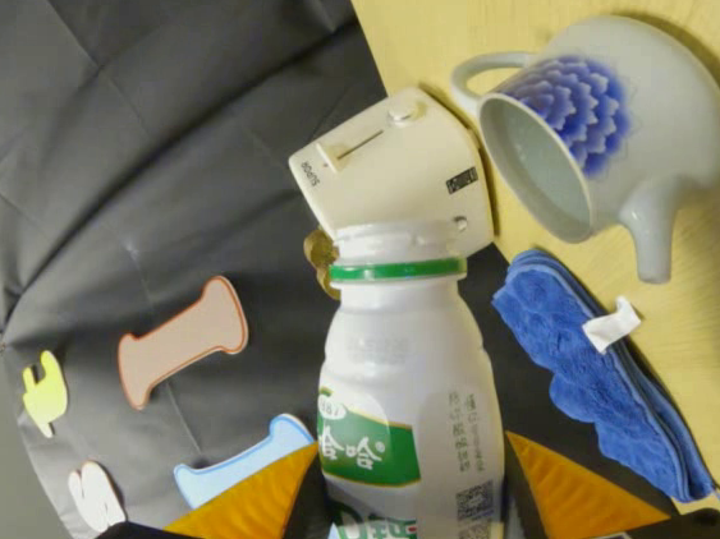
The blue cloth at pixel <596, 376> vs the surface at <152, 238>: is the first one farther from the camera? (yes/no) no
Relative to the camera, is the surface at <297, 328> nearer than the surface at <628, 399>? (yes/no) no
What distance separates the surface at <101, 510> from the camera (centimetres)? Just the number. 61.0
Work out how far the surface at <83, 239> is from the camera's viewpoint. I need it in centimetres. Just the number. 67.3
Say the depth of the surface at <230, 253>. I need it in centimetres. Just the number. 66.4
